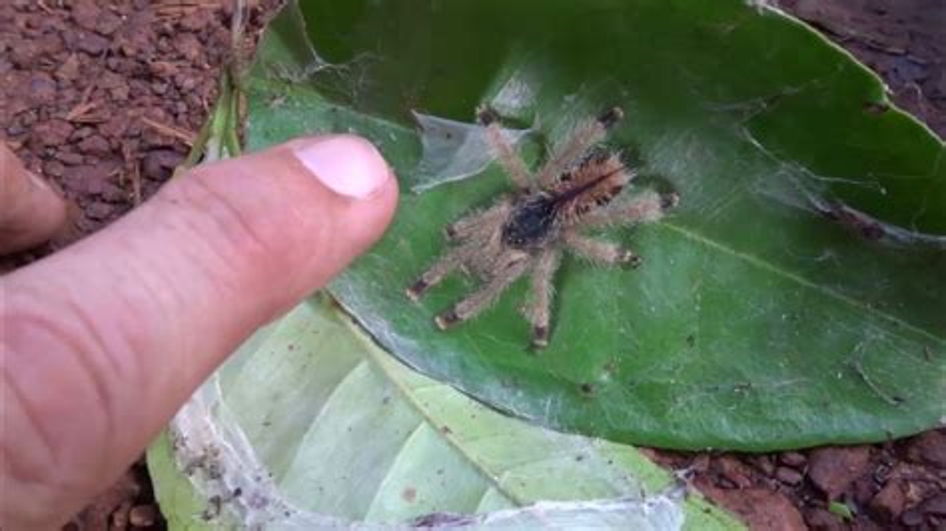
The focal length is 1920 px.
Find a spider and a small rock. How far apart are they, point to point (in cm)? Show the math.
Spider: pixel (541, 222), depth ≈ 30.9 cm
Small rock: pixel (837, 468), depth ≈ 28.9 cm
Offset across the image ≈ 5.8 cm
Depth offset = 30.9 - 28.9 = 2.0 cm
Straight-line distance = √(offset across the image² + depth offset²) = √(5.8² + 2.0²) = 6.1 cm
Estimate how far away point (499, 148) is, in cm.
29.5
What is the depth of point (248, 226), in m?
0.245
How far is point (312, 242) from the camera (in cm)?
25.0
